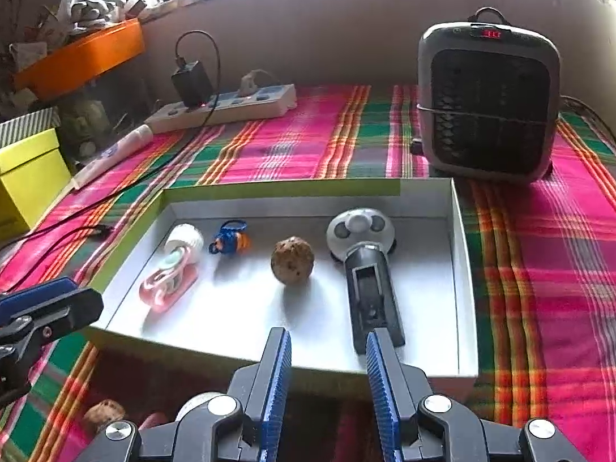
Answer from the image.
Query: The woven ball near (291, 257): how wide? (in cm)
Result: 3 cm
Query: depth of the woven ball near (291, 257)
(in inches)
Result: 8 in
